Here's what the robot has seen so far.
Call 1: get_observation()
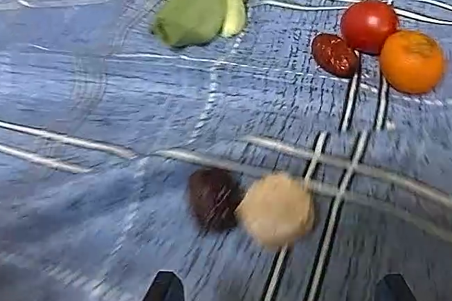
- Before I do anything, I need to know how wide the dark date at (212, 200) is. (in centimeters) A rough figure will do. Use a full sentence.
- The dark date at (212, 200) is roughly 2 centimeters across.
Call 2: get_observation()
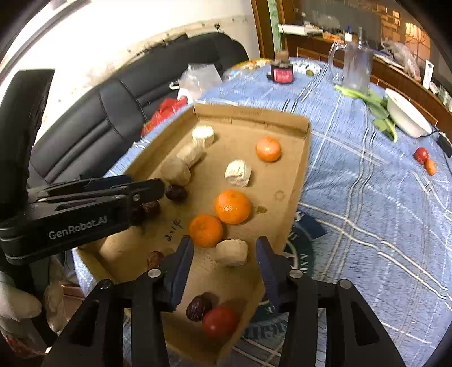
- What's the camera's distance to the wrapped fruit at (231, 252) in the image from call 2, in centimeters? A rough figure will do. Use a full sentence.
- Seen from the camera, the wrapped fruit at (231, 252) in the image from call 2 lies at a depth of 14 centimeters.
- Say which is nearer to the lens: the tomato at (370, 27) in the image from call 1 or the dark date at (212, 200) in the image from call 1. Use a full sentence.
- Depth-wise, of the tomato at (370, 27) in the image from call 1 and the dark date at (212, 200) in the image from call 1, the nearer is the dark date.
